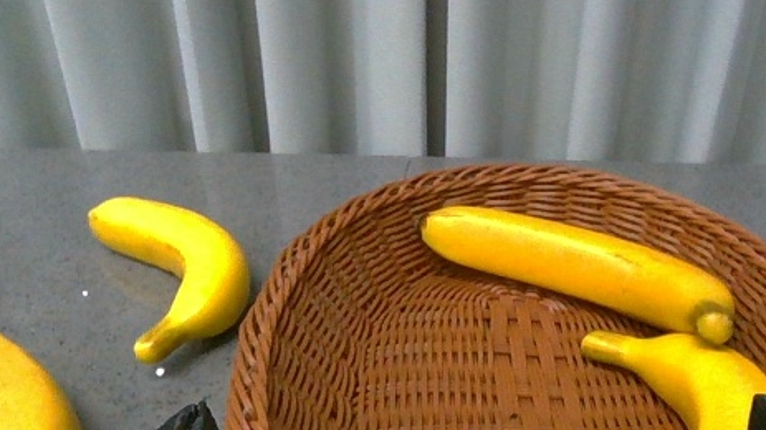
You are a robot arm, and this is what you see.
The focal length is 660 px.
The span of the long banana @ x=612, y=272 from edge to edge is 36 millimetres.
Tip to tip, the long banana @ x=612, y=272 measures about 173 millimetres.
The long banana @ x=612, y=272 is at a depth of 351 millimetres.
